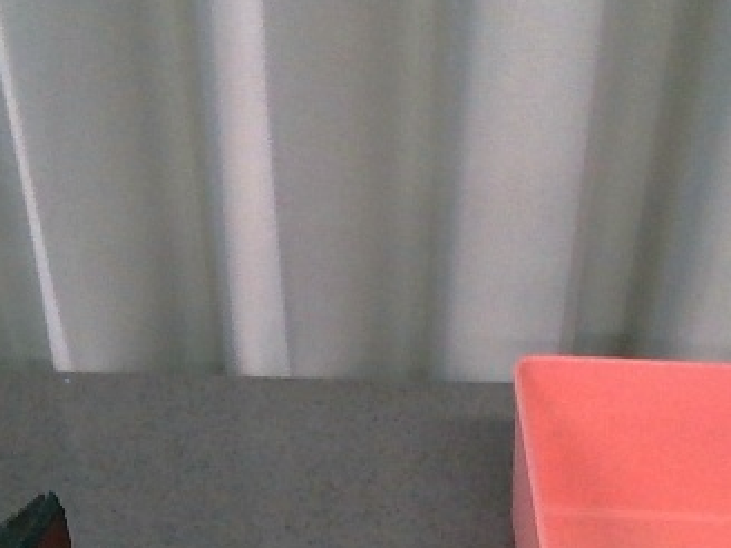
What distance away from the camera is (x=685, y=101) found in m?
0.580

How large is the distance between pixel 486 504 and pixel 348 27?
0.996ft

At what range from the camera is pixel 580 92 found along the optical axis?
0.548 m

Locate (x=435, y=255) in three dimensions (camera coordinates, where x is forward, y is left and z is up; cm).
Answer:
(62.8, -4.9, 1.3)

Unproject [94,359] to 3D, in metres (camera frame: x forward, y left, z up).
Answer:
(0.665, 0.205, -0.065)

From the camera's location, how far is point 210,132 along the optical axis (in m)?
0.593

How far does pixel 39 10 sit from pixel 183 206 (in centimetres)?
16.1

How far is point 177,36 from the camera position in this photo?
22.85 inches

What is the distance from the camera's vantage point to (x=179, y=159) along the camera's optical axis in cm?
62.0

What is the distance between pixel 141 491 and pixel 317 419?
0.131m

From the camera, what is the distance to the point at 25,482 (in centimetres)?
54.5

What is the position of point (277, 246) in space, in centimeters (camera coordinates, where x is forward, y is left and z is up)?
(61.3, 6.1, 1.9)

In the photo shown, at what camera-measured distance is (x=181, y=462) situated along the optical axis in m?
0.564

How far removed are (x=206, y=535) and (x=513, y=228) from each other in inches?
10.98

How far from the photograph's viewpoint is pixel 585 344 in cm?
65.9

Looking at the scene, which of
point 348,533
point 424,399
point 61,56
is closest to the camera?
point 348,533

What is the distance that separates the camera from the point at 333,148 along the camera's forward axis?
58.8 cm

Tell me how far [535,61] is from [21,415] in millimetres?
416

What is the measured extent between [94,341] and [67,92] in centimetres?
18.8

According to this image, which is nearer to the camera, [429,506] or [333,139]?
[429,506]

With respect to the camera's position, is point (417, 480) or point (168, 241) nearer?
point (417, 480)

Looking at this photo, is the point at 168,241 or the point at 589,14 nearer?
the point at 589,14

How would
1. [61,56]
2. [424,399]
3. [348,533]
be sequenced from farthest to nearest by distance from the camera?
[424,399], [61,56], [348,533]
